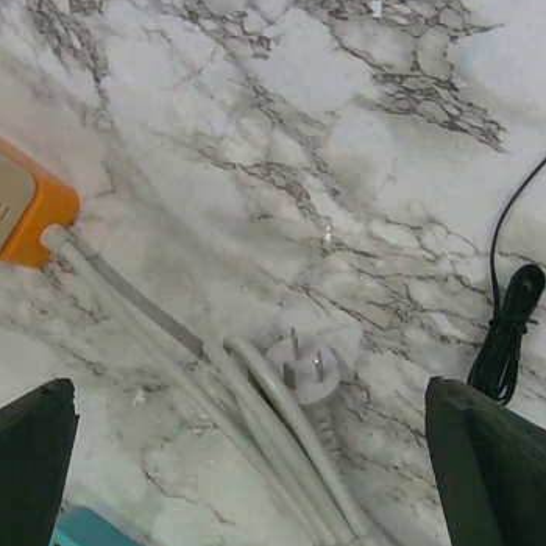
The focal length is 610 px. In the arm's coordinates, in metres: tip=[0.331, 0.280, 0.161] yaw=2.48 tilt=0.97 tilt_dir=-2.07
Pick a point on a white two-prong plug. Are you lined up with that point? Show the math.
White two-prong plug: at (306, 364)
Spot straight below the gripper: (331, 380)
Error right in the picture: about -0.011 m
Error up in the picture: about 0.007 m
Picture right, in the arm's axes = (cos(yaw), sin(yaw)) = (cos(2.48), sin(2.48)) = (-0.789, 0.614)
Picture up, in the arm's axes = (-sin(yaw), cos(yaw)) = (-0.614, -0.789)
Move = error right * picture right + error up * picture up = -0.011 * (-0.789, 0.614) + 0.007 * (-0.614, -0.789) = (0.004, -0.012) m
Goal = tip + move = (0.331, 0.280) + (0.004, -0.012) = (0.335, 0.268) m
Distance to move = sqrt(0.004^2 + (-0.012)^2) = 0.013 m
Lined up (within 0.02 m)? 0.013 < 0.02, so yes
